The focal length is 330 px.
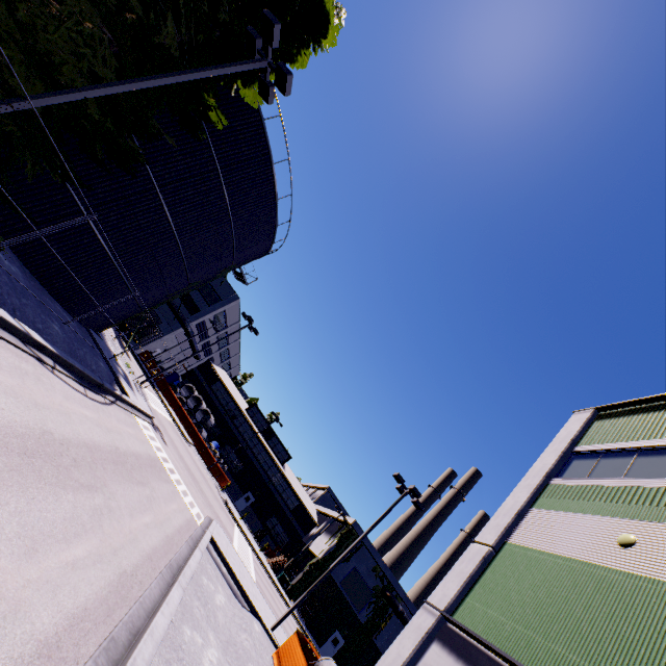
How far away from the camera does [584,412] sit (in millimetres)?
13891

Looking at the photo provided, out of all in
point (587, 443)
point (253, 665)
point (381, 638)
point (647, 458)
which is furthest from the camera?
point (381, 638)

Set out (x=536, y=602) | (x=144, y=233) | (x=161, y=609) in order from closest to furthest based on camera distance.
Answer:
(x=161, y=609)
(x=536, y=602)
(x=144, y=233)

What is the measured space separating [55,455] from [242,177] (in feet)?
49.6

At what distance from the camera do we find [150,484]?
1243 cm

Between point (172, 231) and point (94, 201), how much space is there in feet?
11.2

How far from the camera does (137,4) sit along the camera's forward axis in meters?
10.1

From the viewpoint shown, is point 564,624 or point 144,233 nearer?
point 564,624

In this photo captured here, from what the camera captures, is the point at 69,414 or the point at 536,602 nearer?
the point at 536,602

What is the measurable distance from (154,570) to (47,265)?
13.1 m

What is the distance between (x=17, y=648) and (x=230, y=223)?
59.3 ft

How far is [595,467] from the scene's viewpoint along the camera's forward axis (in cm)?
1103

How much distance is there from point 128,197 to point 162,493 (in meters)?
12.7

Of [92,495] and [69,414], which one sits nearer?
[92,495]

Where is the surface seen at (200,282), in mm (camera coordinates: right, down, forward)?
(-8921, -3394, 22391)

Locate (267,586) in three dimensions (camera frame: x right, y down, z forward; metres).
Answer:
(-5.47, 21.31, 28.00)

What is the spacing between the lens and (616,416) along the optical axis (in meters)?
12.5

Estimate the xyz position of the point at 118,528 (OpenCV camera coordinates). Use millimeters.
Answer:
(-4923, 4470, 7629)

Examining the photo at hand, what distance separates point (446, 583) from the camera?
10.3 m

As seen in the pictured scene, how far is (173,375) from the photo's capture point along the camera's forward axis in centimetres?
4778

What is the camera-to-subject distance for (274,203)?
65.0 feet

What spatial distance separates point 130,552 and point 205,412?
41.9m

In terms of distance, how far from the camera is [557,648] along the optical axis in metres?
6.83
